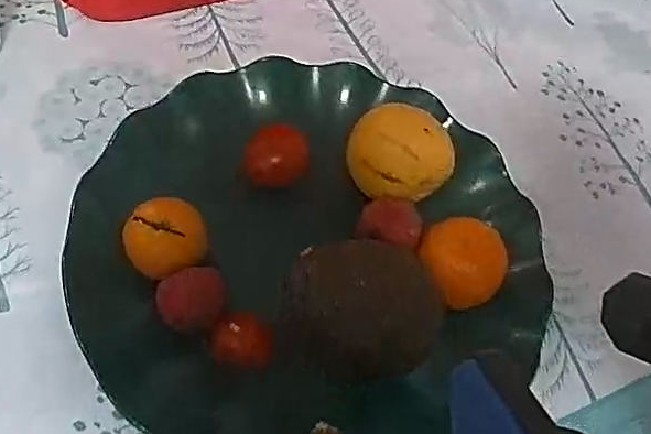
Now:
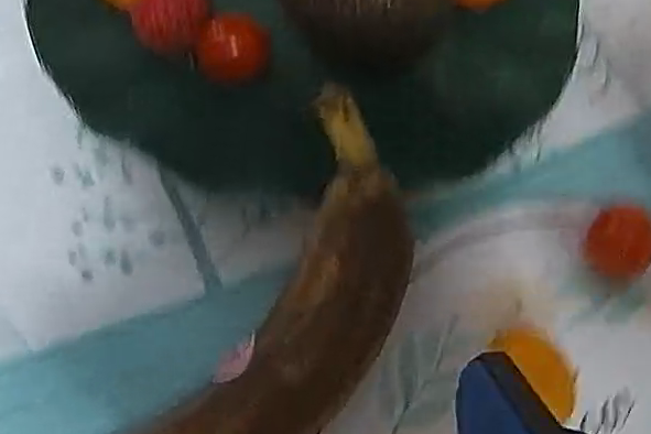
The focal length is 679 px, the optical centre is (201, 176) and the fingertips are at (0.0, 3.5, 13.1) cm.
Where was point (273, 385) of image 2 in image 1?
out of view
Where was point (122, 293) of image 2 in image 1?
out of view
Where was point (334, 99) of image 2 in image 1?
out of view
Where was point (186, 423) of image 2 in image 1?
out of view
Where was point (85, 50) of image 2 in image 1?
[111, 318]
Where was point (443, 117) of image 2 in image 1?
[413, 415]
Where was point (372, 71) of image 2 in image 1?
[360, 370]
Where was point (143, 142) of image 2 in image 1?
[156, 423]
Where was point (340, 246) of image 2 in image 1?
out of view
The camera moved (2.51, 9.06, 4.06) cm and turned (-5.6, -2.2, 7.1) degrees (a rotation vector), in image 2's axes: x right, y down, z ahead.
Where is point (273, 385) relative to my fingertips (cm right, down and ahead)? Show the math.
In image 1: out of view, so can't triangulate
Depth ≈ 18.5 cm
Right of the camera ≈ 2.0 cm
Down from the camera ≈ 5.9 cm
Offset = (right, down, depth) - fingertips = (2.0, 5.9, 18.5) - (0.0, 3.5, 13.1) = (2.0, 2.4, 5.4) cm
Would the fingertips close on that exact spot? no
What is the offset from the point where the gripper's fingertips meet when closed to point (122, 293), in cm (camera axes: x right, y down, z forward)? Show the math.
In image 1: out of view, so can't triangulate
Depth ≈ 23.8 cm
Right of the camera = (x - centre x) · depth / focal length = (122 - 201) · 23.8 / 679 = -2.8 cm
Down from the camera = (y - centre y) · depth / focal length = (293 - 176) · 23.8 / 679 = 4.1 cm
Offset = (right, down, depth) - fingertips = (-2.8, 4.1, 23.8) - (0.0, 3.5, 13.1) = (-2.8, 0.6, 10.7) cm
Would the fingertips close on that exact spot? no
